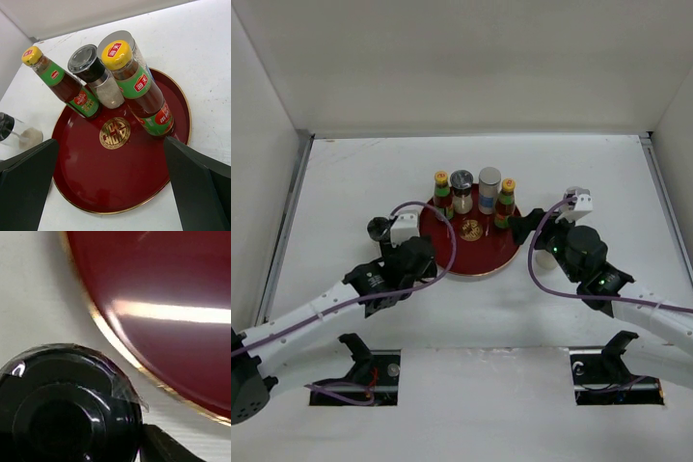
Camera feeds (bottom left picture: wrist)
[INFO] the red tray at 195,374 observed depth: 0.264 m
[INFO] range to pixel 215,449: 0.265 m
[INFO] pixel 200,383 range from camera: 0.263 m
[INFO] the dark-lidded jar at 62,425 z-depth: 0.132 m
[INFO] less depth (pixel 156,455 vs pixel 21,298): Pixel 156,455
[INFO] pixel 115,357/pixel 56,350 farther from lens: Pixel 115,357
